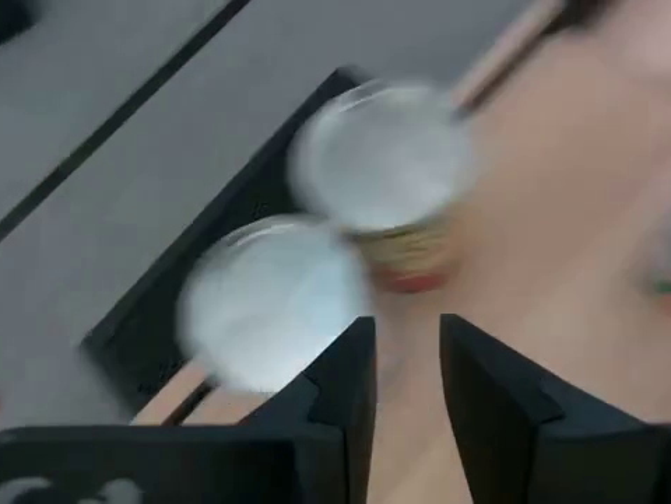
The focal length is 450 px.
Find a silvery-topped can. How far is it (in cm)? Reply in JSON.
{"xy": [383, 160], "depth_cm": 17.5}
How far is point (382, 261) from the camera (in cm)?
19.8
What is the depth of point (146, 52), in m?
1.56
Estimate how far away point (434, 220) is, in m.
0.17
